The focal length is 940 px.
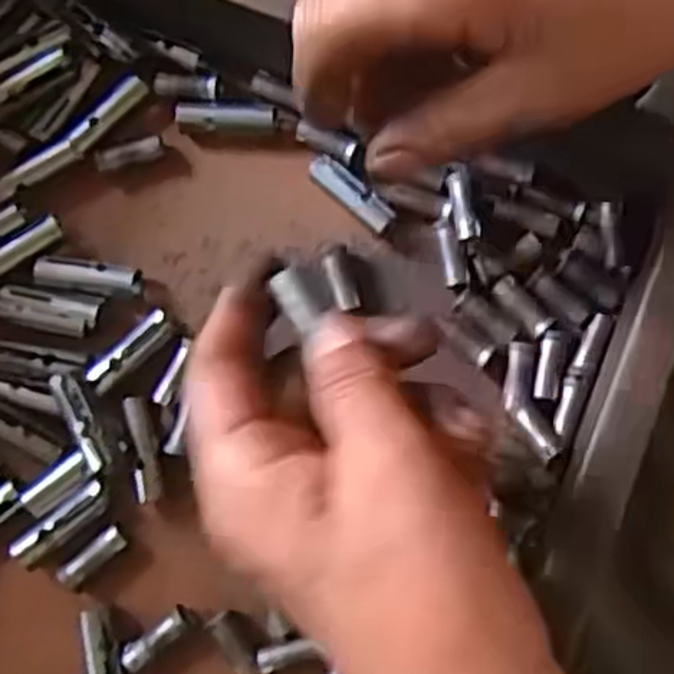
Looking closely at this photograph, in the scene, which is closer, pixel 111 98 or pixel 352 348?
pixel 352 348

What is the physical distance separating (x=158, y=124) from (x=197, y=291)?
70mm

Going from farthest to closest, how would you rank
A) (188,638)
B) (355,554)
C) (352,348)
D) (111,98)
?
(111,98), (188,638), (352,348), (355,554)

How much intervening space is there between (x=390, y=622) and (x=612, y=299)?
0.553 ft

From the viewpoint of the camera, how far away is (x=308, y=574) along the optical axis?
219mm

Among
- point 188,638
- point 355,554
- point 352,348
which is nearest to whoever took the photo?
point 355,554

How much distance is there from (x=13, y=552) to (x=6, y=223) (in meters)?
0.118

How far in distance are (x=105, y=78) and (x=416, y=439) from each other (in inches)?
8.47

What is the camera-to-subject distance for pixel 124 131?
1.200 ft

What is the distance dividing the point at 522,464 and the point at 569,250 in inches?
3.21

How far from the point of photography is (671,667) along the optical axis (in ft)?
0.998

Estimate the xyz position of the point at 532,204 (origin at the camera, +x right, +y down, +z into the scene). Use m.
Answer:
(0.073, -0.049, 0.341)

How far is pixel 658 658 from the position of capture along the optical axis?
305mm

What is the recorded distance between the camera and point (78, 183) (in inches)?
14.49

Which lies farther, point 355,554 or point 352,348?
point 352,348

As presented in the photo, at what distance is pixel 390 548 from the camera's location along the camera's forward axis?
0.211 m

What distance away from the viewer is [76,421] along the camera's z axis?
330 mm

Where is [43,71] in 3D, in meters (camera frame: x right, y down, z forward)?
(-0.106, -0.098, 0.353)

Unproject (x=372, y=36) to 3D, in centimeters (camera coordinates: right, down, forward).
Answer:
(1.0, -7.7, 23.8)

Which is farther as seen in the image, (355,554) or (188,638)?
(188,638)

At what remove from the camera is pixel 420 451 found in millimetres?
219

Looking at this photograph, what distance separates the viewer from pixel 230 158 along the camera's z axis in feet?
1.195

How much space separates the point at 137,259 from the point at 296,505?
0.549 ft
